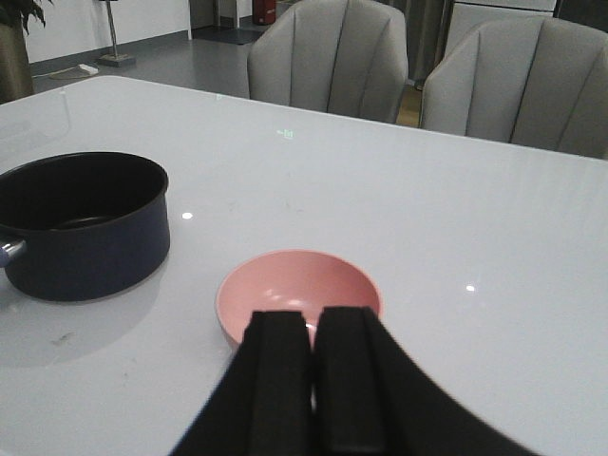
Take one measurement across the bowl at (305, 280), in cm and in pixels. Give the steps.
Physical size ≈ 13.4 cm
Edges: (216, 301), (378, 291)
Apparent size = √((378 - 216)² + (301 - 291)²) = 162 px
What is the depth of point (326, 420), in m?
0.08
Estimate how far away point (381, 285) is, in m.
0.49
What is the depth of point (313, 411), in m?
0.09
